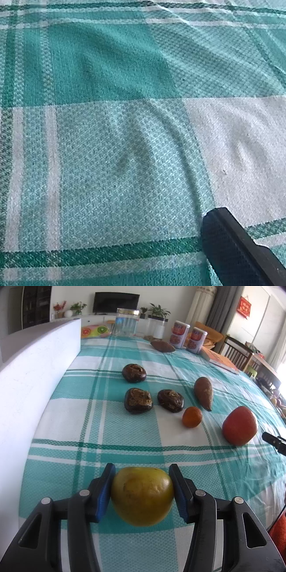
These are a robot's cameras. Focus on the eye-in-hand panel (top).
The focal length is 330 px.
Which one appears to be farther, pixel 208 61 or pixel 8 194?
pixel 208 61

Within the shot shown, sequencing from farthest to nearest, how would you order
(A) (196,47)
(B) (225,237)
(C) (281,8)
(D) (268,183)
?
(C) (281,8)
(A) (196,47)
(D) (268,183)
(B) (225,237)

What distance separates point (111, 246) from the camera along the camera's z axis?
0.402ft

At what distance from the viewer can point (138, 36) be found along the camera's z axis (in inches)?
7.99

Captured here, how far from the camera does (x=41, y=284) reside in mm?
108

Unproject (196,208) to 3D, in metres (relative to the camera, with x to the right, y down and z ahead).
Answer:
(0.024, 0.028, 0.138)

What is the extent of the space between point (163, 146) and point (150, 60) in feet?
0.201

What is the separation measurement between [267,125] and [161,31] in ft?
0.305

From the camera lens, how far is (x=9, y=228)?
118mm

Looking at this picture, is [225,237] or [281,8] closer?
[225,237]

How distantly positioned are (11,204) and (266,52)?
19.1cm

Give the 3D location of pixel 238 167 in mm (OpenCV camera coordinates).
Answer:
(47, 12, 155)

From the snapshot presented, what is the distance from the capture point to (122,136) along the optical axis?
6.07 inches

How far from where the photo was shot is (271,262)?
0.083 m

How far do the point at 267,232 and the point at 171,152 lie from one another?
2.32 inches

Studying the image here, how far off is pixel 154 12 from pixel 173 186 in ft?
0.449

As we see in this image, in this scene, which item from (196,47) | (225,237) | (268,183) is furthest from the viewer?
(196,47)

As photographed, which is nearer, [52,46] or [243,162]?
[243,162]

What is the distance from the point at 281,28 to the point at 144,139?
0.557ft

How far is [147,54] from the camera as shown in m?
0.193

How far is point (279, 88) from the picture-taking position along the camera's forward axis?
19.6 cm

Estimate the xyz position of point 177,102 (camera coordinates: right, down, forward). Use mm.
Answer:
(19, -21, 173)

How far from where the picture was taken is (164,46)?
7.91 inches
